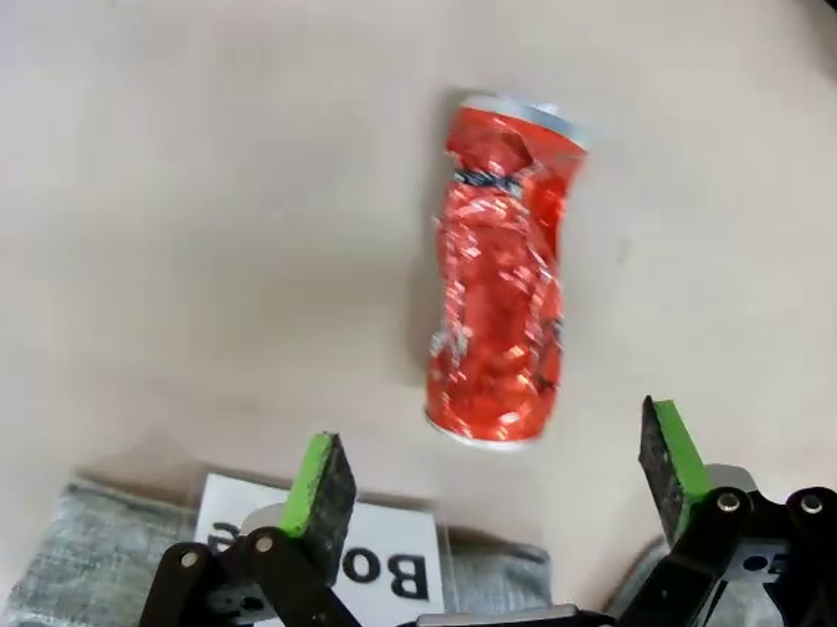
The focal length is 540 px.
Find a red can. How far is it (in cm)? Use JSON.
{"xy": [517, 154], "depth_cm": 17.3}
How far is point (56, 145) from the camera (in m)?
0.163
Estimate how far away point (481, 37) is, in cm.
20.2
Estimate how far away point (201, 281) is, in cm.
19.6
